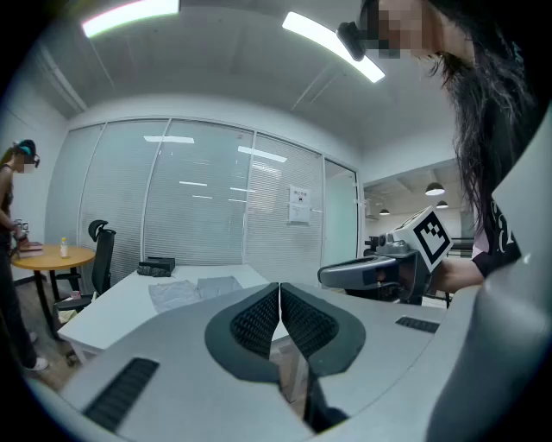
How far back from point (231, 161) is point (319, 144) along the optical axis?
My estimate is 1.7 feet.
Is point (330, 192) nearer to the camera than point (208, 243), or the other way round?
The nearer one is point (208, 243).
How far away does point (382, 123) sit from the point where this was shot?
5.9 feet, roughly.
